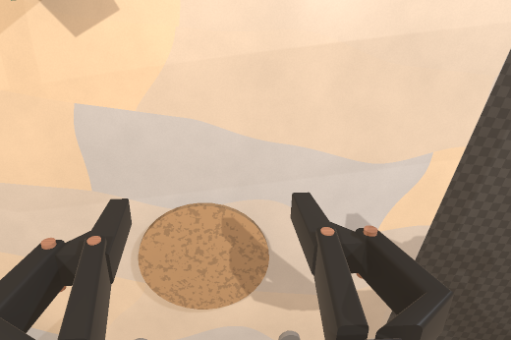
Query: Side offset from my fingertips to the coaster at 203,255? I need it in m.
Result: left: 0.005
Query: In the wrist camera image, what side-to-side and up-down translation aligns the tool tip with the spot at 44,233? I need it in m.
Result: left: 0.111, down: 0.063
Query: How much should the hand move in the plane at right angles to the fingers to point right at the spot at 123,263? I need it in m.
Result: left: 0.062, down: 0.090
Query: Please say distance from gripper finger tip until the spot at 332,218. I need it in m. Number only.
Result: 0.125
Query: Would the hand remain short of the coaster at 203,255 following a 0.1 metres forward move along its axis? (yes/no)
Result: No.
Query: Would the hand remain short of the spot at 44,233 following a 0.1 metres forward move along its axis? (yes/no)
Result: No.
Query: How much approach distance remains between the fingertips and the spot at 123,263? I need it in m. Number only.
Result: 0.078
